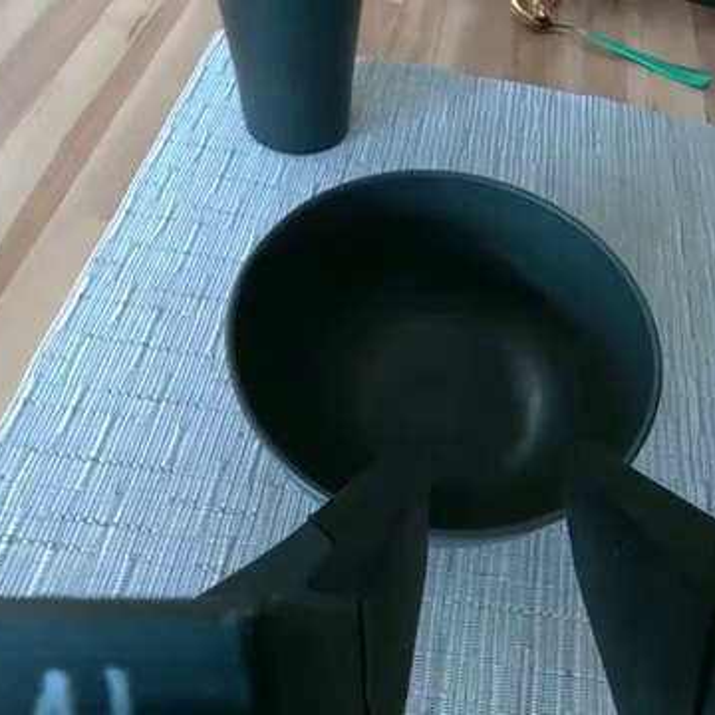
Q1. How should the TCP move, along its own three axes, to reach the black cup near column 290, row 36?
A1. 0.087 meters to the left, 0.098 meters up, 0.240 meters forward

Q2. For the next grasp on the black bowl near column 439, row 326, shift left or shift right?
A2. left

Q3. How much does the wrist need to advance for the fingertips to be even with the black bowl?
A3. 0.187 meters

